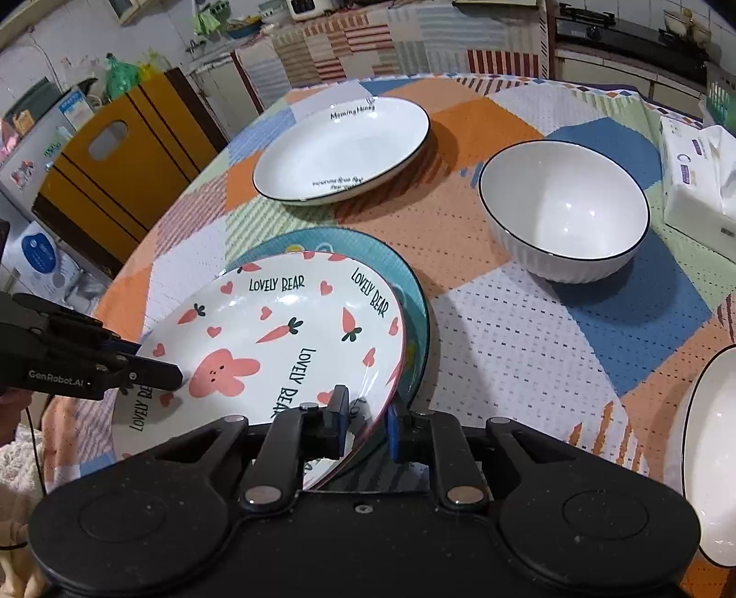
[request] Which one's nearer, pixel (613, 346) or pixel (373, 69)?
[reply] Pixel (613, 346).
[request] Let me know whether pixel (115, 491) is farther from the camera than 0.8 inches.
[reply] Yep.
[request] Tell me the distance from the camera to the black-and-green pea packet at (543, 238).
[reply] I can't see the black-and-green pea packet here.
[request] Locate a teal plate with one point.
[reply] (409, 285)
